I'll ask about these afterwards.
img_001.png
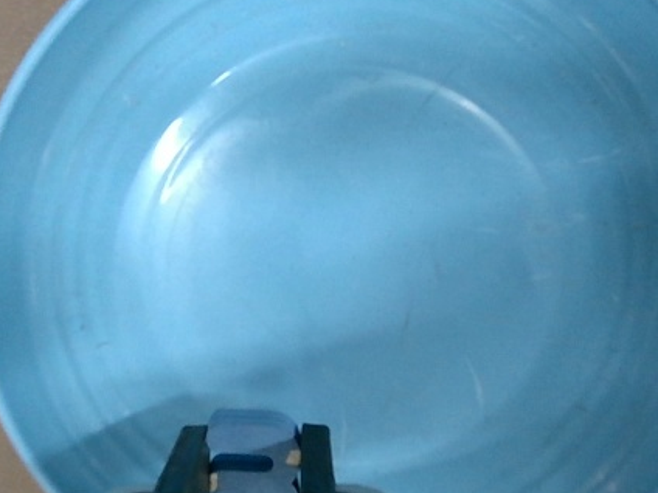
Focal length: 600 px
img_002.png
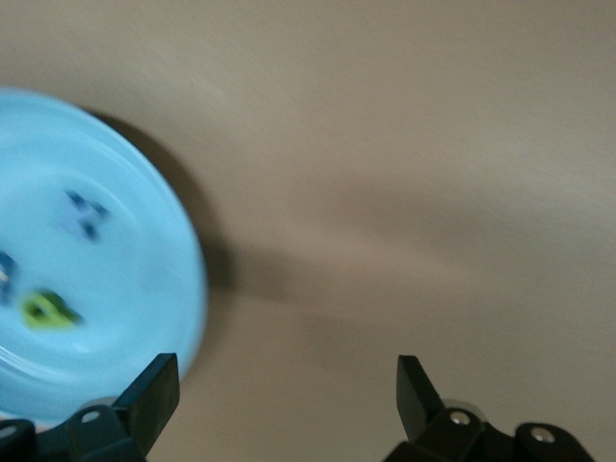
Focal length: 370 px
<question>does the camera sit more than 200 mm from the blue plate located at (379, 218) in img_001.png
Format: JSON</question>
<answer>{"estimate": false}</answer>
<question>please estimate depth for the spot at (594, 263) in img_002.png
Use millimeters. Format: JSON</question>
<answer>{"estimate_mm": 220}</answer>
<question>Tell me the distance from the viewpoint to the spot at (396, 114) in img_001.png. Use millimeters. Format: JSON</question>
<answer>{"estimate_mm": 163}</answer>
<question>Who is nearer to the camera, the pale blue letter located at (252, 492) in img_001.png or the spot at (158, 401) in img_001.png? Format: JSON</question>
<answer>{"estimate": "pale blue letter located at (252, 492) in img_001.png"}</answer>
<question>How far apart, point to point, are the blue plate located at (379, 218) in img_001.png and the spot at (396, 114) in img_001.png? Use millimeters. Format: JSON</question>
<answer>{"estimate_mm": 29}</answer>
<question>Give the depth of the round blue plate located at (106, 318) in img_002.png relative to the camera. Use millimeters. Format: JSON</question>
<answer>{"estimate_mm": 237}</answer>
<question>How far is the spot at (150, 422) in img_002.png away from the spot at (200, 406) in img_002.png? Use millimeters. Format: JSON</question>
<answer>{"estimate_mm": 144}</answer>
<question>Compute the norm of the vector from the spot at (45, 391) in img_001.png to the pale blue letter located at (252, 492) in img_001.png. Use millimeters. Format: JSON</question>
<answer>{"estimate_mm": 65}</answer>
